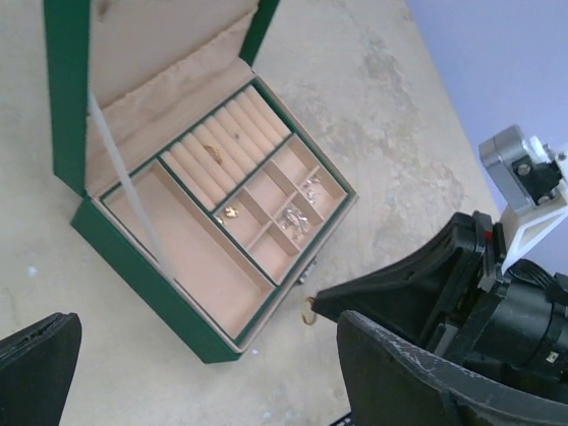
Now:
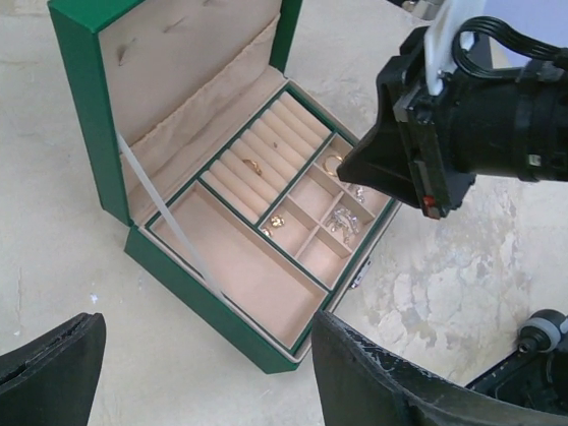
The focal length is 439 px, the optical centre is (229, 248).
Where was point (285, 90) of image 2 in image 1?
[251, 85]
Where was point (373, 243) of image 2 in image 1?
[319, 244]
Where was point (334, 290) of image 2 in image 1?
[281, 285]
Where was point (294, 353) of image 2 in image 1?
[238, 343]
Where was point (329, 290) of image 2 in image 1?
[276, 285]
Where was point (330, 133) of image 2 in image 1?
[289, 133]
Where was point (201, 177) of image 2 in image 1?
[160, 156]
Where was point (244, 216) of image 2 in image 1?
[201, 202]
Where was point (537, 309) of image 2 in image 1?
hidden
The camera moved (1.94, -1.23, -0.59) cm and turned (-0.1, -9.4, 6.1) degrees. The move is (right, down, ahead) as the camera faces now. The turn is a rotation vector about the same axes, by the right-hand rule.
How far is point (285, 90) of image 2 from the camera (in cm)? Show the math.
Match in image 1: (251, 85)
Lens distortion: small
With the camera's turn undone = (251, 85) rotated by (0.1, 9.4, -6.1) degrees = (306, 76)
Parallax in x = 306 − 285 = 21 px
Pixels from centre = 306 − 229 = 77 px
Depth = (focal length × move right − pixels from centre × move ahead) ÷ parallax = (439 × 1.94 − 77 × (-0.59)) ÷ 21 = (851.66 − (-45.43)) ÷ 21 = 897.09 ÷ 21 = 42.7 cm
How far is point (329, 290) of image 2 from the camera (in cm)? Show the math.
Match in image 1: (276, 285)
Lens distortion: small
With the camera's turn undone = (276, 285) rotated by (0.1, 9.4, -6.1) degrees = (354, 276)
Parallax in x = 354 − 329 = 25 px
Pixels from centre = 354 − 229 = 125 px
Depth = (focal length × move right − pixels from centre × move ahead) ÷ parallax = (439 × 1.94 − 125 × (-0.59)) ÷ 25 = (851.66 − (-73.75)) ÷ 25 = 925.41 ÷ 25 = 37.0 cm
